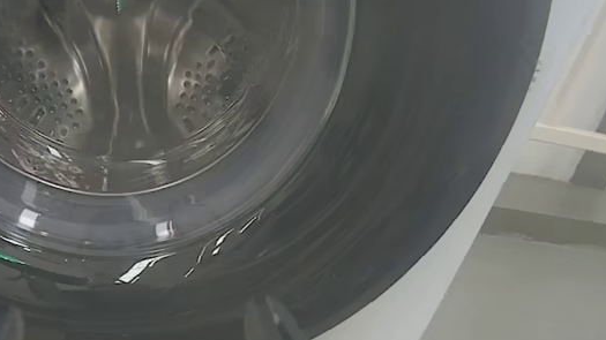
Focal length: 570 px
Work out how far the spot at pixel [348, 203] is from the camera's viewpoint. 38.7 centimeters
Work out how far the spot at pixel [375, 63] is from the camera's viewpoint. 36.5 centimeters
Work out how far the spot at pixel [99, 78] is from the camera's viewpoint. 38.5 centimeters
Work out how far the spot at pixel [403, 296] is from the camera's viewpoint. 47.8 centimeters
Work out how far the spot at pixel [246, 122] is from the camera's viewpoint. 41.0 centimeters
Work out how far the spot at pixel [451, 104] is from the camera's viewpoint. 36.1 centimeters
